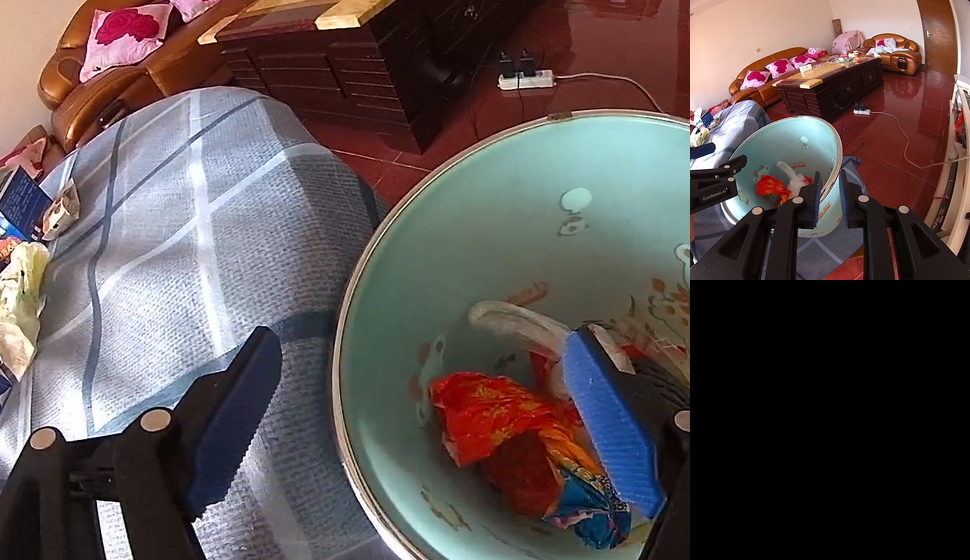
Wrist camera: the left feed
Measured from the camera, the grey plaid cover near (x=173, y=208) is 26.4 centimetres away.
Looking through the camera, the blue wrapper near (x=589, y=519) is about 17.6 centimetres away.
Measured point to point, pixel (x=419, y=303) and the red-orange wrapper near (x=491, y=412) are 7.0 centimetres apart.
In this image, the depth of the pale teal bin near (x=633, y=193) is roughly 19.9 centimetres.
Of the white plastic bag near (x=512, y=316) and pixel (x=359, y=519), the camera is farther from the white plastic bag near (x=512, y=316).
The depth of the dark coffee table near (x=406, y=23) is 90.6 centimetres.
